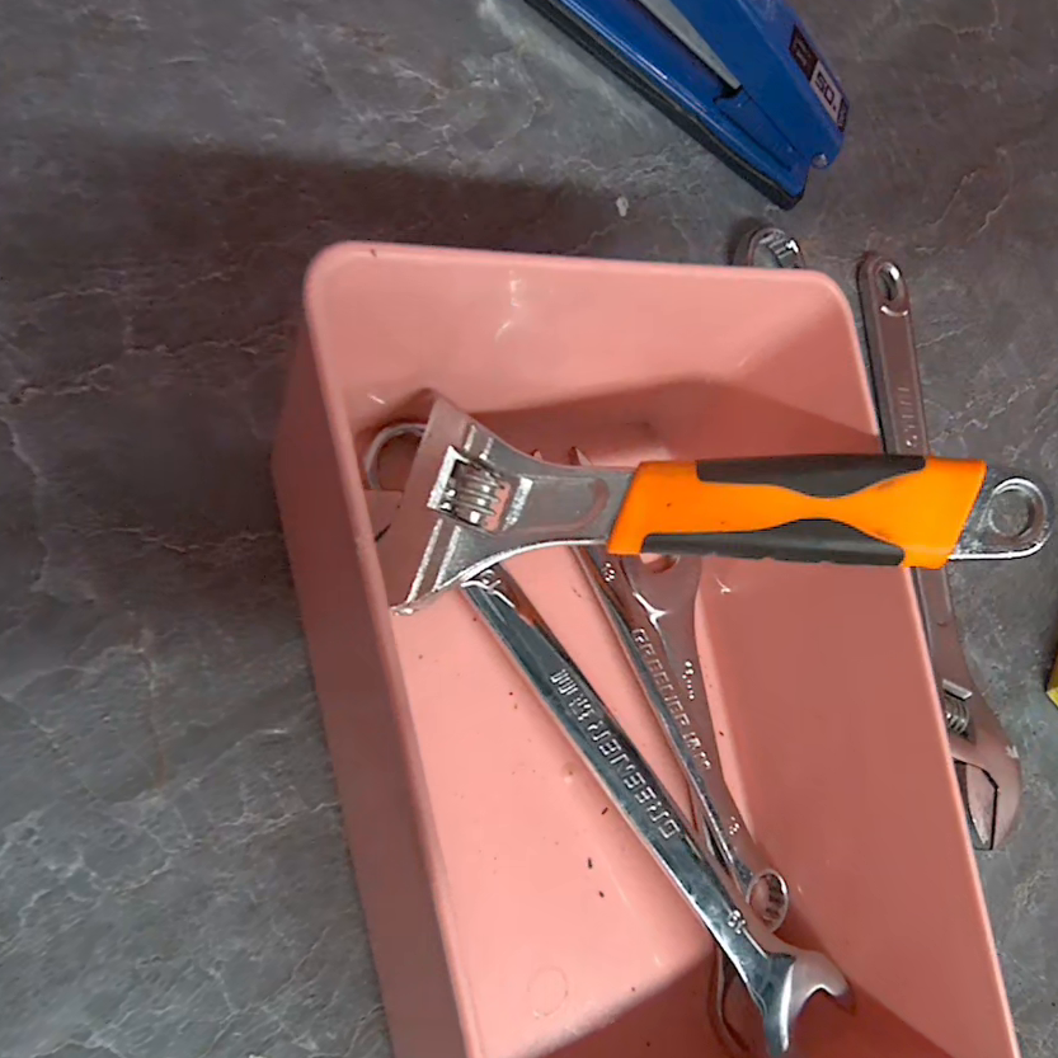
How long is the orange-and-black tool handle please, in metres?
About 0.094 metres
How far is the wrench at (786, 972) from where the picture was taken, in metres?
About 0.270 metres
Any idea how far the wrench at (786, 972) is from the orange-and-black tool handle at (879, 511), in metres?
About 0.138 metres
